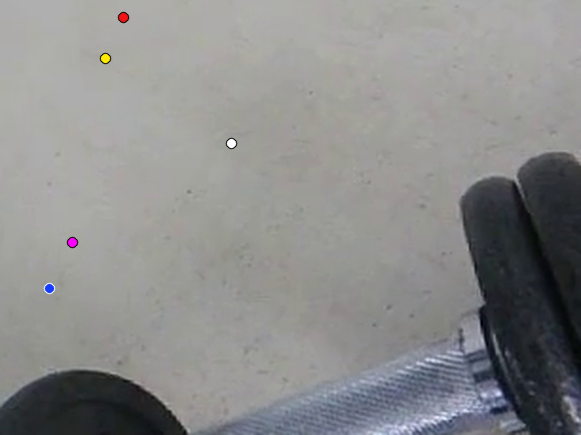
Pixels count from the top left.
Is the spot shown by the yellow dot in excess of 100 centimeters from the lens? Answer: no
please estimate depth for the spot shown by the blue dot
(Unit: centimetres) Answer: 44 centimeters
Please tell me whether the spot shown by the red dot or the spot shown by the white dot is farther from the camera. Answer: the spot shown by the red dot
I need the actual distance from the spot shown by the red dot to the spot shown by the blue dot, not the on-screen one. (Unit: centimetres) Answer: 15 centimeters
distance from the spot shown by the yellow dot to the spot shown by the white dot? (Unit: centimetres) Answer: 11 centimeters
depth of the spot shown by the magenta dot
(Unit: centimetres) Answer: 44 centimeters
